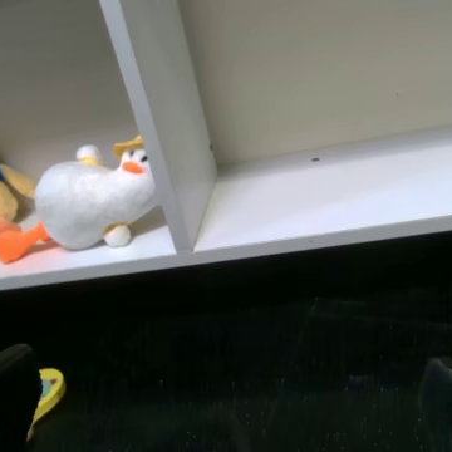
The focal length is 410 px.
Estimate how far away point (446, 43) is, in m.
0.416
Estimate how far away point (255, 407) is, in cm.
28.9
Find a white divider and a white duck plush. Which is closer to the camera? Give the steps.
White divider: pixel (143, 20), depth ≈ 28.2 cm
White duck plush: pixel (93, 199), depth ≈ 33.4 cm
Compare the depths: 28.2 < 33.4
Closer: white divider
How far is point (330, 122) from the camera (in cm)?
45.9
